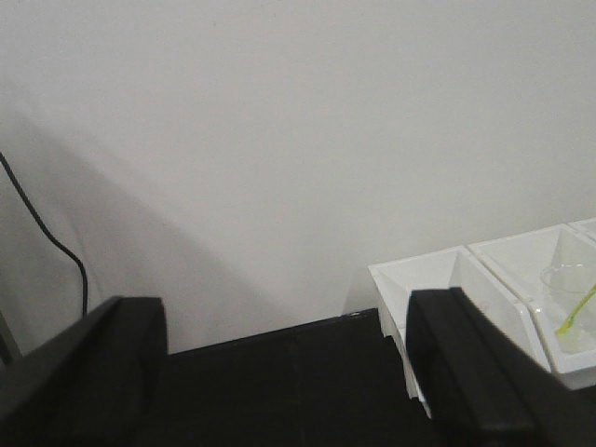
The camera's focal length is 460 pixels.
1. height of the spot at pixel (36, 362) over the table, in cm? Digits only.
43.4
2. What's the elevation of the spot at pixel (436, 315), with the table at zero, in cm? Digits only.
41.6
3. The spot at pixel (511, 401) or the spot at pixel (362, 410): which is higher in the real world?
spot at pixel (511, 401)
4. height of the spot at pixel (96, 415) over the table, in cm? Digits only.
42.8
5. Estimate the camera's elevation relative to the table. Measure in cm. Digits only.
47.7
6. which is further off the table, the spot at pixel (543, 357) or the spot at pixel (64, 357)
spot at pixel (64, 357)
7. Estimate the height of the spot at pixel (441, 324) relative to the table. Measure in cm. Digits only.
41.6
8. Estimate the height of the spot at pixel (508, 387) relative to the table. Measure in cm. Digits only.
41.5
